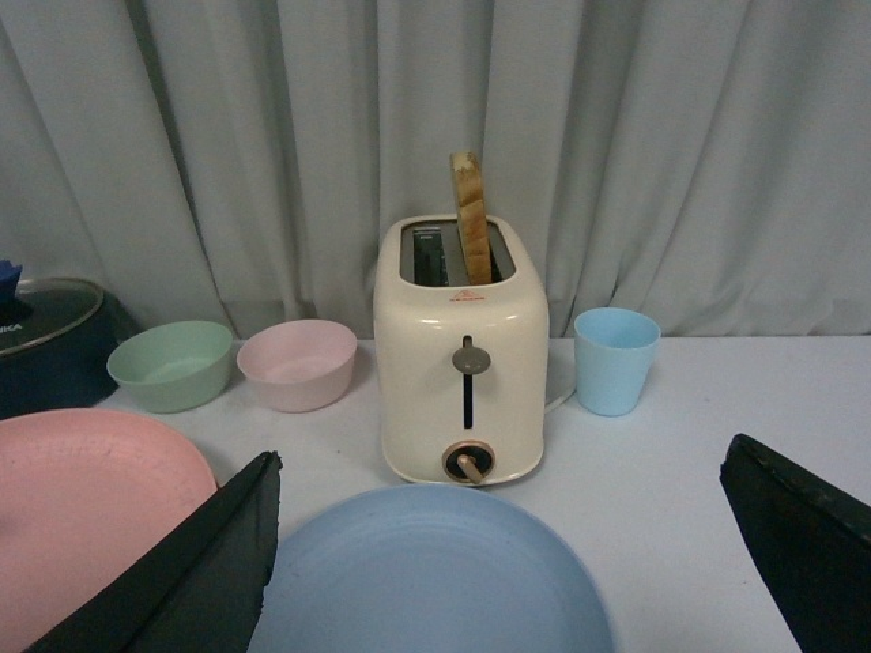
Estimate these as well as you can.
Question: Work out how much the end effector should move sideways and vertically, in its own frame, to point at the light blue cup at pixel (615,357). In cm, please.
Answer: Aligning the claw with the light blue cup at pixel (615,357) in the gripper frame takes 14.5 centimetres right and 18.2 centimetres down.

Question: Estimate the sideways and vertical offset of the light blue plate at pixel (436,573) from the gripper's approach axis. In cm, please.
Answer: The in-plane displacement from the gripper axis to the light blue plate at pixel (436,573) amounts to 0.8 centimetres left and 25.1 centimetres down.

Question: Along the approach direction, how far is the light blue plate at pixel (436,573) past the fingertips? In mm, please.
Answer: Along where the gripper points, the separation between its tips and the light blue plate at pixel (436,573) is 157 millimetres.

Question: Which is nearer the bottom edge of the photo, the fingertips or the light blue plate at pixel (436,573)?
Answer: The light blue plate at pixel (436,573) is nearer the bottom of the photo than the fingertips.

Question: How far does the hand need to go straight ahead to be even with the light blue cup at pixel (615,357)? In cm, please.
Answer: The forward distance from the fingertips along the gripper's axis to the light blue cup at pixel (615,357) is 31.8 centimetres.

